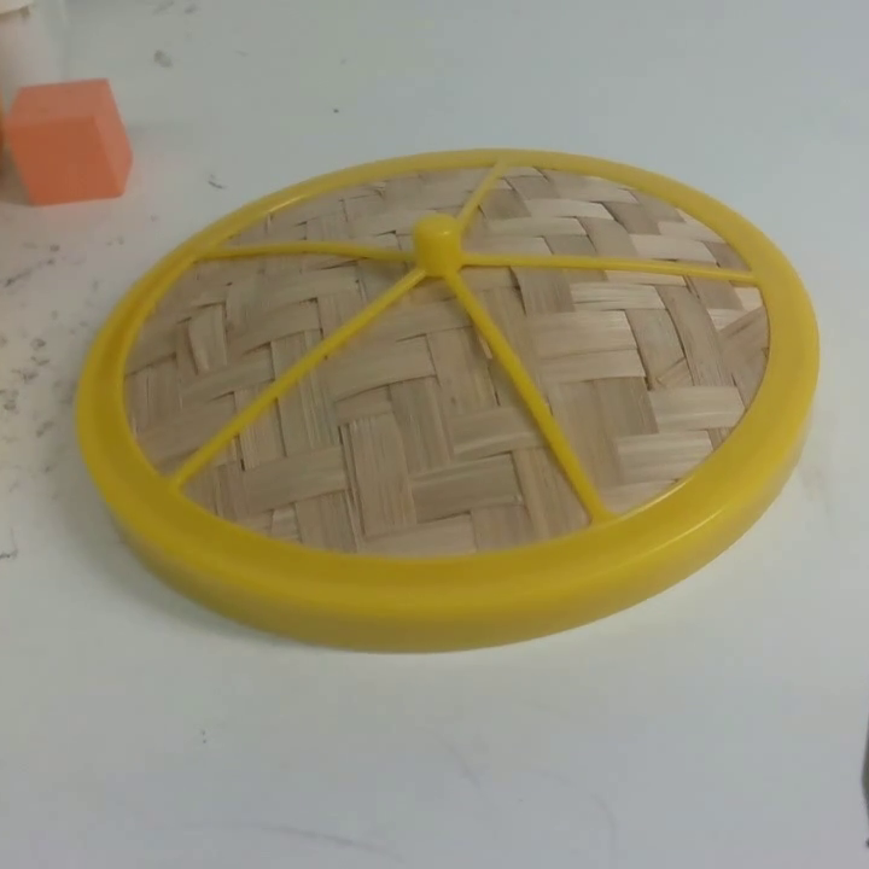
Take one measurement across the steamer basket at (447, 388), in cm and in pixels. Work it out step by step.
Physical size ≈ 21.1 cm
Opposite edges: (85, 453), (816, 348)
Apparent size = sqrt((816 - 85)^2 + (453 - 348)^2) = 739 px
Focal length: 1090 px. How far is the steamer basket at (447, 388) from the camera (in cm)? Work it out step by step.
Depth = focal length * physical size / apparent size = 1090 * 21.1 / 739 = 31.1 cm
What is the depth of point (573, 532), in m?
0.271
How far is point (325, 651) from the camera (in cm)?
27.5
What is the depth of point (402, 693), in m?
0.265
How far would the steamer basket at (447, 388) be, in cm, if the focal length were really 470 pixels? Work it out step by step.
Depth = focal length * physical size / apparent size = 470 * 21.1 / 739 = 13.4 cm
